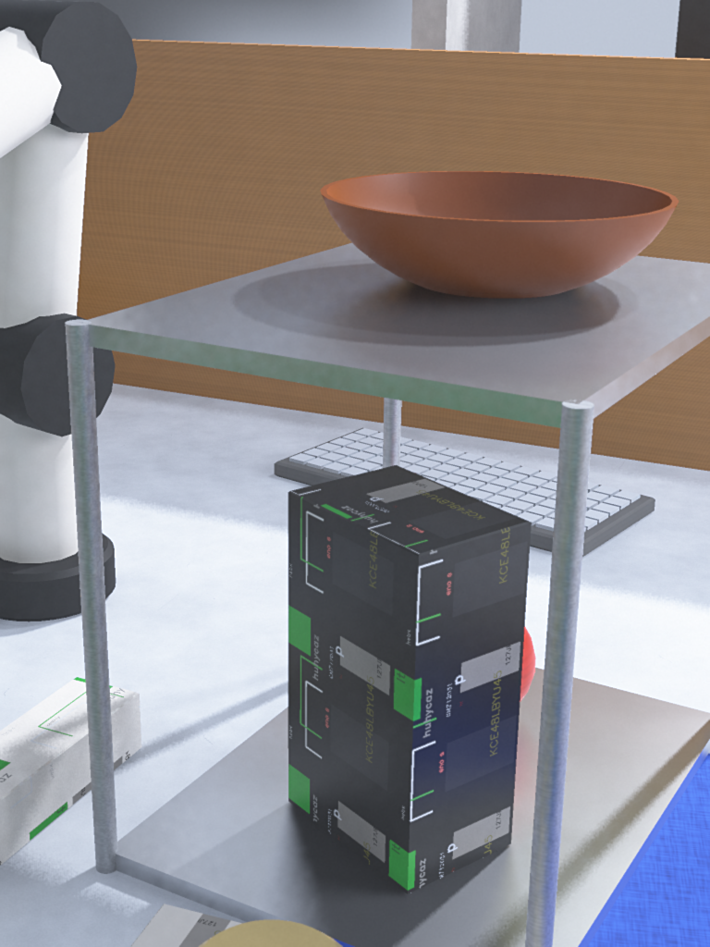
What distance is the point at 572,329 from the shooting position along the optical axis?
57.8cm

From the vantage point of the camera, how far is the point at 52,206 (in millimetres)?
865

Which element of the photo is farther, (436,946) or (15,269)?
(15,269)

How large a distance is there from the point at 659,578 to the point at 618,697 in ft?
0.69

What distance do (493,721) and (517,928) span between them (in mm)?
92

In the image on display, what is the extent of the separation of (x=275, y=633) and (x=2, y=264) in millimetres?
298

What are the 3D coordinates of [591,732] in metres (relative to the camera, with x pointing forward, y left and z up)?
(0.776, -0.134, -0.147)

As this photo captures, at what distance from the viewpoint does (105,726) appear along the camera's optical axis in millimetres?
636

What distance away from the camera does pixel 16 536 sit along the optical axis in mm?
922

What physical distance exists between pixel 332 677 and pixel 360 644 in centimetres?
3.3

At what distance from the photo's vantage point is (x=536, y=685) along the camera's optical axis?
82.7 cm

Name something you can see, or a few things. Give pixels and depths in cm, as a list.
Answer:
- box (405, 670): 60.0 cm

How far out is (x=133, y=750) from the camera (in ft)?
2.50

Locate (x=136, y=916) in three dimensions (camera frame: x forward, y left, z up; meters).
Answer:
(0.633, 0.101, -0.204)

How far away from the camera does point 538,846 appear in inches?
20.81

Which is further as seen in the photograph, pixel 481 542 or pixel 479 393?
pixel 481 542

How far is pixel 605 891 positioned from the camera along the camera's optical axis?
2.098ft
